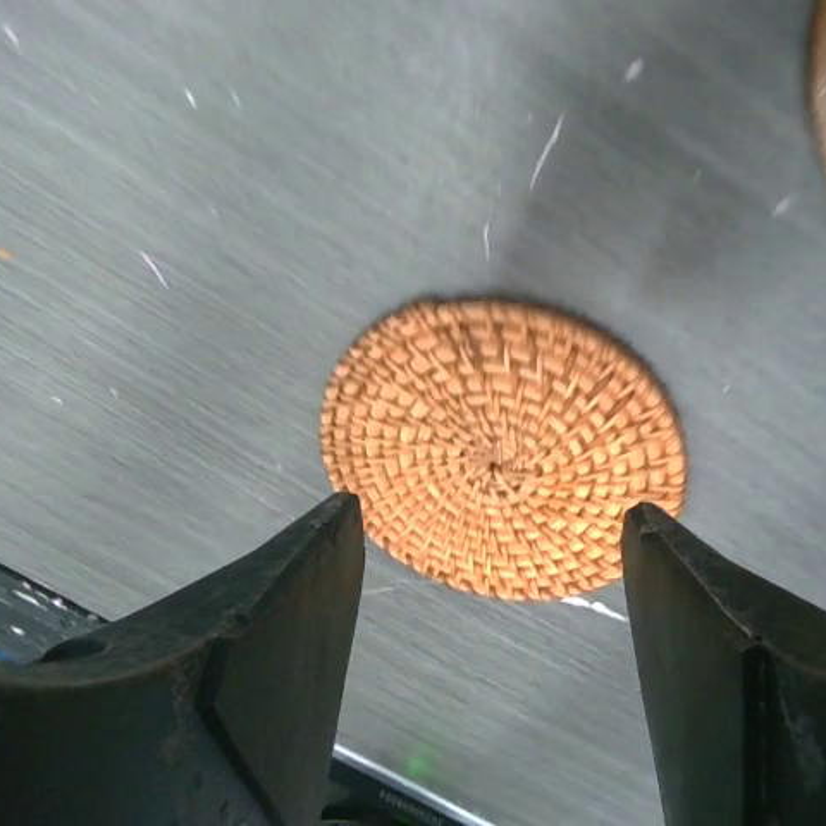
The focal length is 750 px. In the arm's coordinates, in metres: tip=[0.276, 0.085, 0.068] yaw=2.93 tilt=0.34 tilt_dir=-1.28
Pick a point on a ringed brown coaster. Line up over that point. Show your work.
Ringed brown coaster: pixel (501, 434)
Going straight down, the gripper lands at: (529, 375)
Gap right in the picture: about -0.008 m
Gap up in the picture: about -0.020 m
Picture right, in the arm's axes = (cos(yaw), sin(yaw)) = (cos(2.93), sin(2.93)) = (-0.978, 0.210)
Picture up, in the arm's axes = (-sin(yaw), cos(yaw)) = (-0.210, -0.978)
Move = gap right * picture right + gap up * picture up = -0.008 * (-0.978, 0.210) + (-0.020) * (-0.210, -0.978) = (0.012, 0.018) m
Goal = tip + move = (0.276, 0.085) + (0.012, 0.018) = (0.288, 0.103) m
Length of the move = sqrt(0.012^2 + 0.018^2) = 0.022 m
Lined up to begin with (within 0.02 m)? 0.022 >= 0.02, so no
